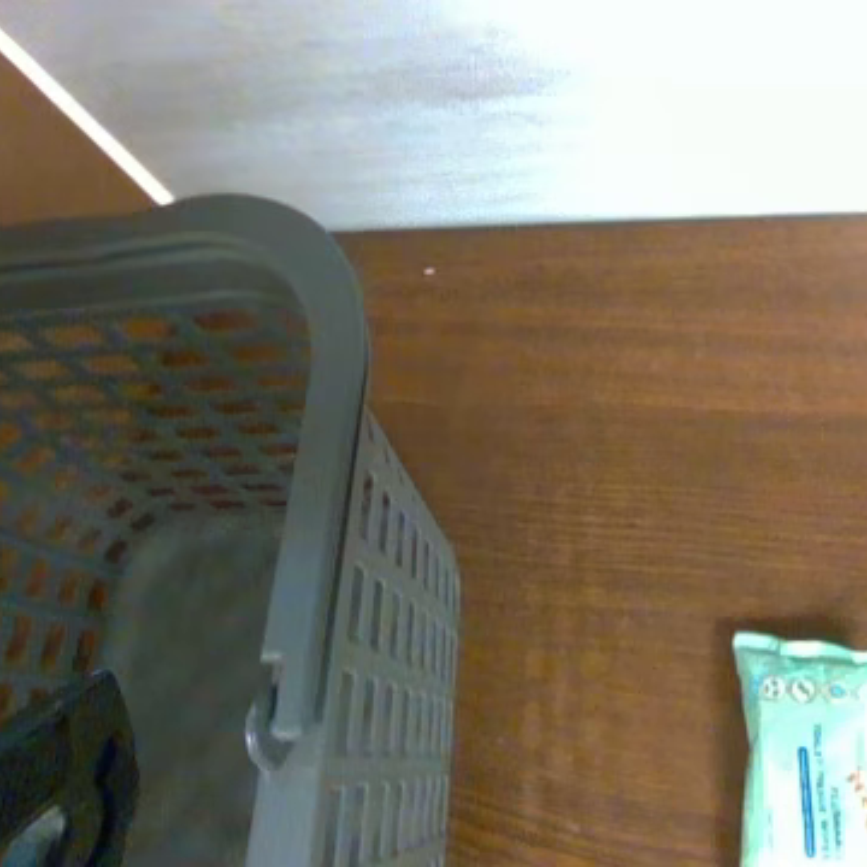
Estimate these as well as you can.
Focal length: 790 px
(1) Pulling the green packet at (820, 687) toward the side edge of the photo it's closest to: right or left?
Solution: Right.
(2) Of the two upright gridlines in a rule-of-thirds overlay, which one, left or right, is closer to the green packet at (820, 687)?
Solution: Right.
